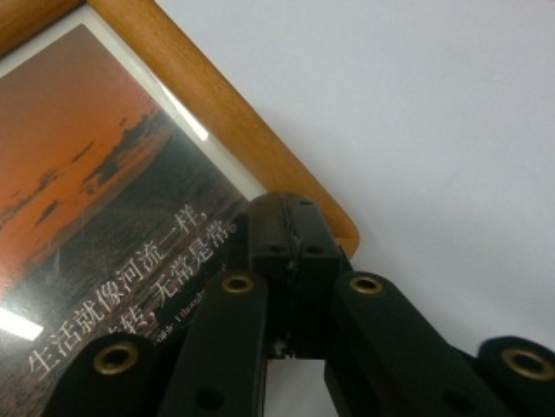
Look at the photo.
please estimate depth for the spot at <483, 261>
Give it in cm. about 13.3 cm
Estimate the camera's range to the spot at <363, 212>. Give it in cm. about 14.5 cm
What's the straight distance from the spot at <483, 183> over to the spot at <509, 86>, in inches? about 2.2 in
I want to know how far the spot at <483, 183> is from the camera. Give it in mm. about 149 mm
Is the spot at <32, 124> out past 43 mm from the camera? yes
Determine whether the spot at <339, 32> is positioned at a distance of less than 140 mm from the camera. no
